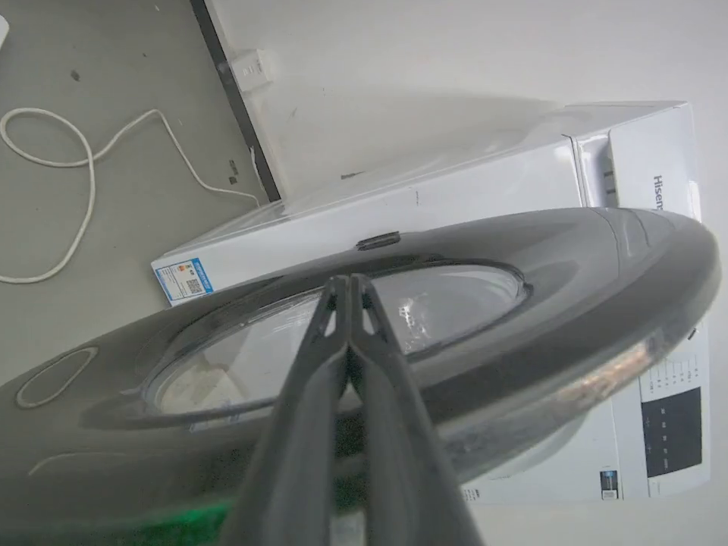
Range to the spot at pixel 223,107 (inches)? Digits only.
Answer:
40
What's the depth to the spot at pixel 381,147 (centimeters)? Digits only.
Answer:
105
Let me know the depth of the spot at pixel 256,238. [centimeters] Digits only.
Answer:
61
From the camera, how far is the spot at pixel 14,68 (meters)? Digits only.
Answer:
0.54
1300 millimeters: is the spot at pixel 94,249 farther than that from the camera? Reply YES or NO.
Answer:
NO
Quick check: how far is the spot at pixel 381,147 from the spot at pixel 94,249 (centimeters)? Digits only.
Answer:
74
